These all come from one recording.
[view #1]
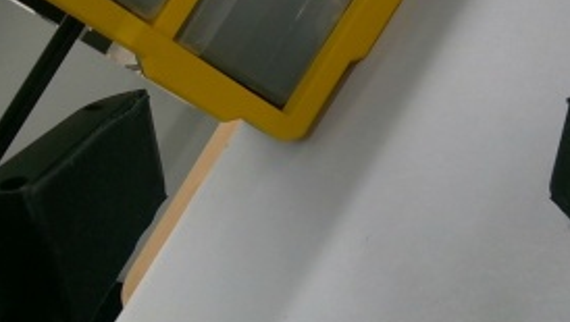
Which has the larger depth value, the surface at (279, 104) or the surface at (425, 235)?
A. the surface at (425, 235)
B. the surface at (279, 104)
B

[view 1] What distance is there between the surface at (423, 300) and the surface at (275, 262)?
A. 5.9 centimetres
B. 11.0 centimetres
B

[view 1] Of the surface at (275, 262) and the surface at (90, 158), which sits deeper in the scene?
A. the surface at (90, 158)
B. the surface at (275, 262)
B

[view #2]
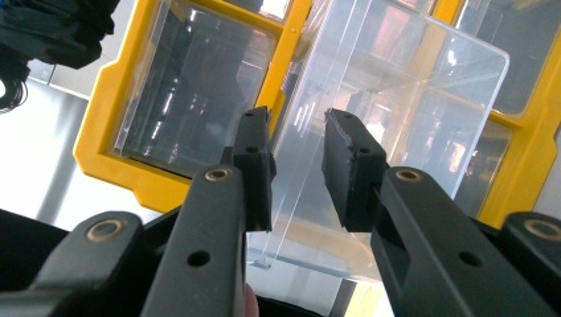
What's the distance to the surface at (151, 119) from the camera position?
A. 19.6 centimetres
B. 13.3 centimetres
A

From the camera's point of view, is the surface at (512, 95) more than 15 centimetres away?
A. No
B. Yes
B

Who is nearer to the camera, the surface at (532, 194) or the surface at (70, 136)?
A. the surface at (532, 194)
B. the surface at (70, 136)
A

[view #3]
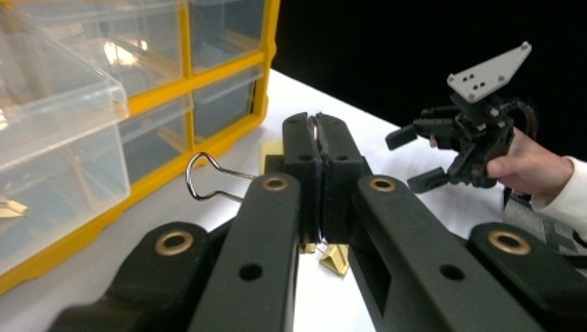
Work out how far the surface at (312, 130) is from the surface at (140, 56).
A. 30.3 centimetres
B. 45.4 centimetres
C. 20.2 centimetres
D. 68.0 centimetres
C

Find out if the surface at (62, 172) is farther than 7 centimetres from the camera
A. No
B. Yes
B

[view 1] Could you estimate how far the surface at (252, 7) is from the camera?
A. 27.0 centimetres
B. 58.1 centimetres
A

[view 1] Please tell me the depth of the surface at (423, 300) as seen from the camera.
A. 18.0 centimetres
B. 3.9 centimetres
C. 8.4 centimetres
A

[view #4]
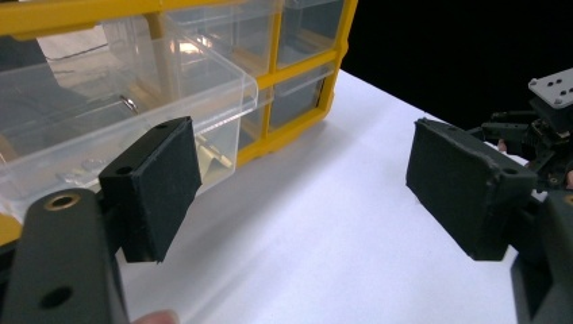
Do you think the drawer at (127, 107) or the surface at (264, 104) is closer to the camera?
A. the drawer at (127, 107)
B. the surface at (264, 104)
A

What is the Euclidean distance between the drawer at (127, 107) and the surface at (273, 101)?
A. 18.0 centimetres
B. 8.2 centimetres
A

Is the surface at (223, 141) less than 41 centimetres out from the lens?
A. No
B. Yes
B

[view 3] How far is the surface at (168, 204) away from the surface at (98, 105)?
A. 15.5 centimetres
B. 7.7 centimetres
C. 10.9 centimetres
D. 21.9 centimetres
D

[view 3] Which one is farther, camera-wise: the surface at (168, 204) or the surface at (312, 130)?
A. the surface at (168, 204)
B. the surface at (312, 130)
A

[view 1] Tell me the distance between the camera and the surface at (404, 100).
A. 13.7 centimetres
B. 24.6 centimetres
B

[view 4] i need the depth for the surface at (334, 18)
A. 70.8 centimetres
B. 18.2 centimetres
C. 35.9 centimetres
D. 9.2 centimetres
C

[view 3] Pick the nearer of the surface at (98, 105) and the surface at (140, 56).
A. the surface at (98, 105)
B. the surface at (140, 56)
A

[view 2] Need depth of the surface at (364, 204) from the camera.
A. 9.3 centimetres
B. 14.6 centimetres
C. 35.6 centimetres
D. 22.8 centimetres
A

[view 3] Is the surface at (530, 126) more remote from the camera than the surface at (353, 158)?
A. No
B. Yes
B

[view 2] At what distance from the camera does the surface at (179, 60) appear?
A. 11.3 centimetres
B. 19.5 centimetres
B

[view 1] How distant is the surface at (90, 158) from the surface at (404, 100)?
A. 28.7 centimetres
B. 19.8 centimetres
B

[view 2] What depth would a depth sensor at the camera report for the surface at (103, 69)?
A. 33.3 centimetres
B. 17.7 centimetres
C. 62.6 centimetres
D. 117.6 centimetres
B

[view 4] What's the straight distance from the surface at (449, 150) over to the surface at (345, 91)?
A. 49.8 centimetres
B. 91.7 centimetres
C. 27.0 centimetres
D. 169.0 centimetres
A

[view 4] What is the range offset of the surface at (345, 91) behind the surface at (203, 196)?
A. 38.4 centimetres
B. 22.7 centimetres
B

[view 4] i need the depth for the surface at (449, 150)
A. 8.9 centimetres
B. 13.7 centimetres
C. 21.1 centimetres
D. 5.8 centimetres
A

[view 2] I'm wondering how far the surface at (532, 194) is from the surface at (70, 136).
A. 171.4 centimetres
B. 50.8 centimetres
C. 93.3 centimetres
A

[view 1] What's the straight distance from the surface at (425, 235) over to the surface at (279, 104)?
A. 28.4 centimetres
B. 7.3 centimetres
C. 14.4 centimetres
C

